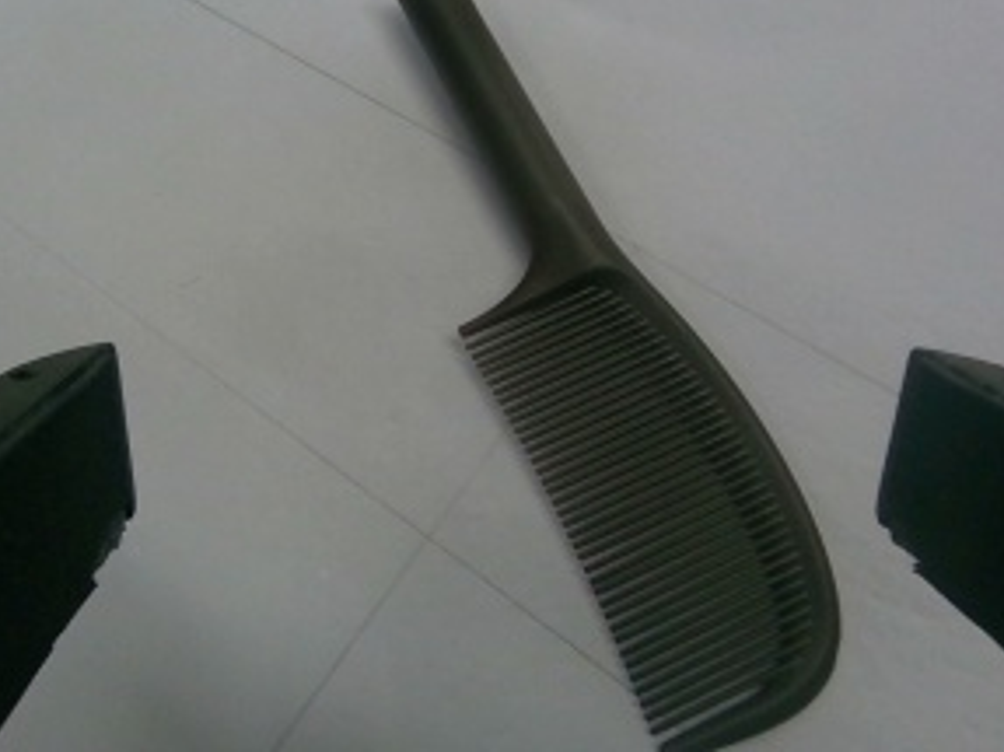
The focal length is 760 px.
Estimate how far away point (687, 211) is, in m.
0.21
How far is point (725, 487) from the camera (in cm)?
17.4
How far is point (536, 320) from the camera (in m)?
0.19
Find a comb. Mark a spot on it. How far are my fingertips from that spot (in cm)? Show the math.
Where the fingertips would meet: at (492, 375), depth: about 11.2 cm
Comb: at (645, 438), depth: about 18.1 cm
Forward = object depth - fingertip depth = 18.1 - 11.2 = 6.9 cm
Right of the fingertips: about 4.2 cm
Down from the fingertips: about 1.9 cm
Total distance = sqrt(forward^2 + right^2 + down^2) = sqrt(6.9^2 + 4.2^2 + 1.9^2) = 8.3 cm
